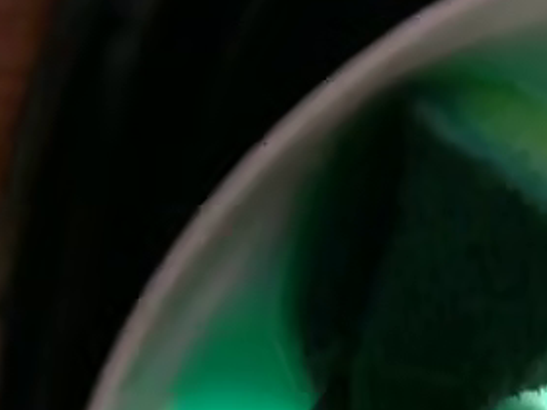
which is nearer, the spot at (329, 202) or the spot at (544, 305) The spot at (544, 305) sits closer.
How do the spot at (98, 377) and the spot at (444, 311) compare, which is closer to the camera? The spot at (444, 311), by the look of it.
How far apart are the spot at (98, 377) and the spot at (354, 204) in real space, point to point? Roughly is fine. About 4cm.
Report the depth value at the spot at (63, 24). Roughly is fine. 8cm.
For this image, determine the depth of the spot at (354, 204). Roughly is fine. That's 9cm.
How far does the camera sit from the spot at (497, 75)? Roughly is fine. I'd say 9cm.
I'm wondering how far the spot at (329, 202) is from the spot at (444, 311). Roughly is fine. 3cm
